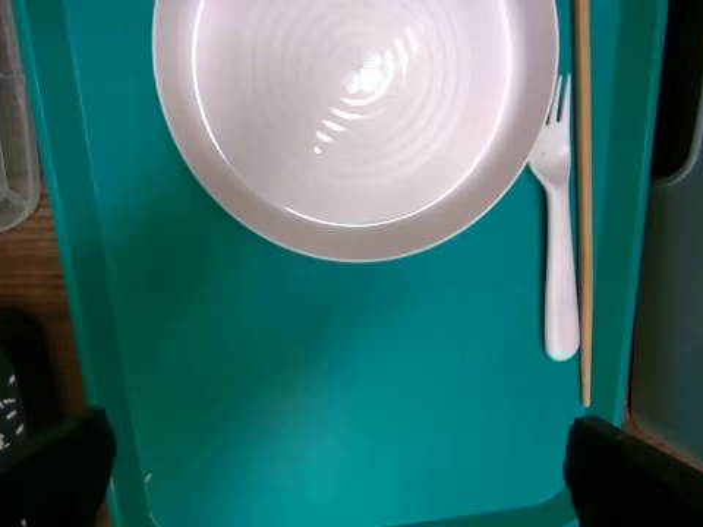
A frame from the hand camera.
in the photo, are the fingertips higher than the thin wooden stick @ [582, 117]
No.
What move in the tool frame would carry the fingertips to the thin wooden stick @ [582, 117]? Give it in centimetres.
Shift 12.8 cm right, 3.2 cm up and 18.8 cm forward.
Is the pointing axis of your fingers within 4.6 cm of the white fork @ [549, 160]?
no
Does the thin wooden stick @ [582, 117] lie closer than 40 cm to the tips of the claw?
yes
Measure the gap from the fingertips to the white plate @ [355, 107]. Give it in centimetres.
About 18.0 cm from the white plate @ [355, 107].
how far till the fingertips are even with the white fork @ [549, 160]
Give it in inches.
Something like 7.1 in.
